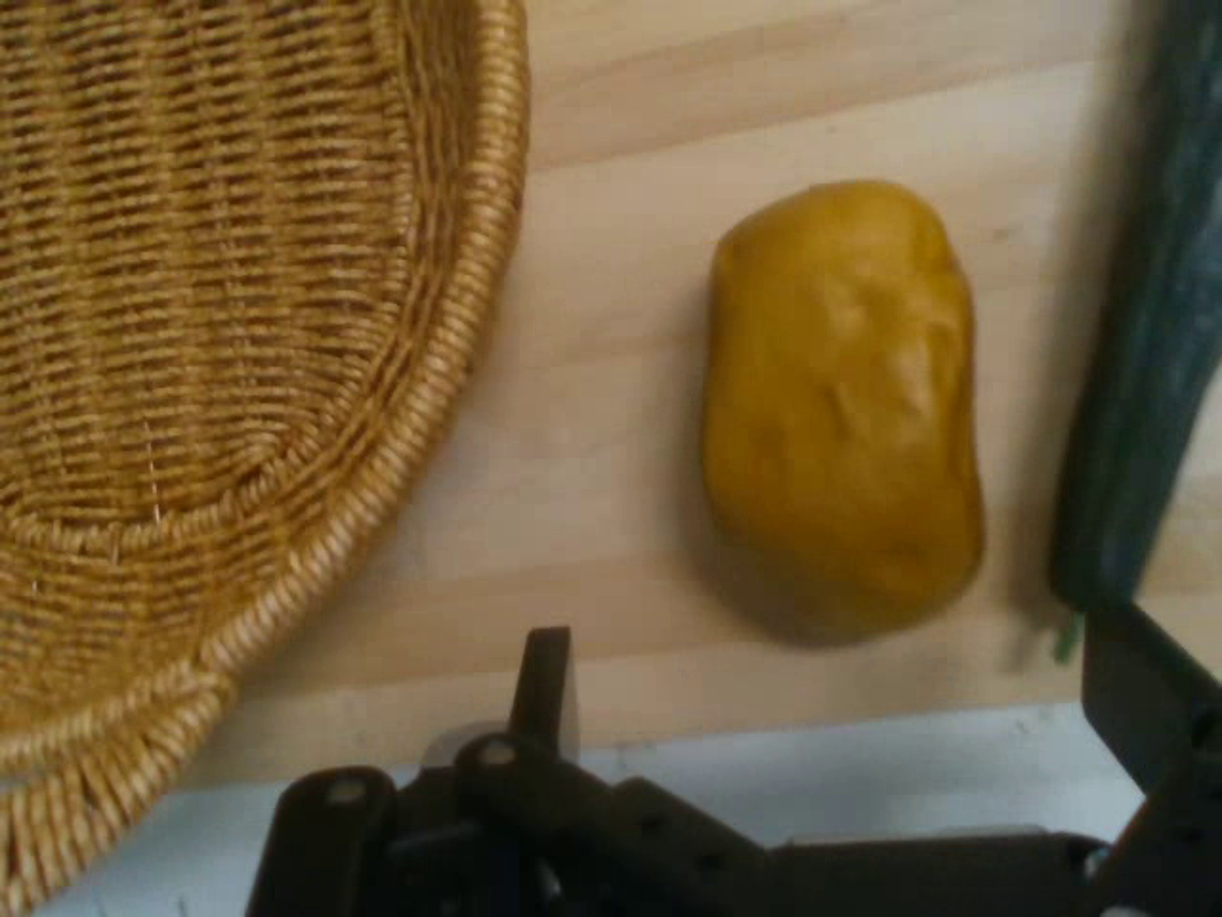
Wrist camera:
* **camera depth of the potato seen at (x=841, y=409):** 22 cm.
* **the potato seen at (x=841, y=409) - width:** 5 cm.
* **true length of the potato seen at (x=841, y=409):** 9 cm.
